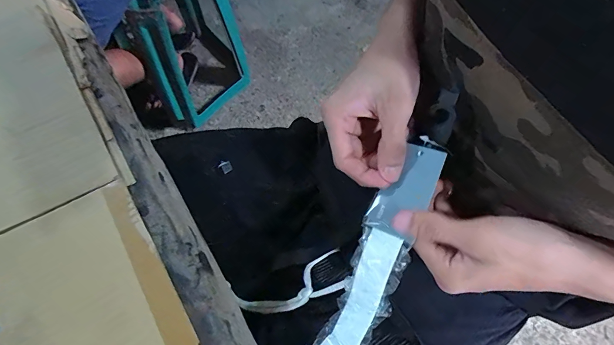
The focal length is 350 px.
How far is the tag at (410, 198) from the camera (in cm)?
27.0
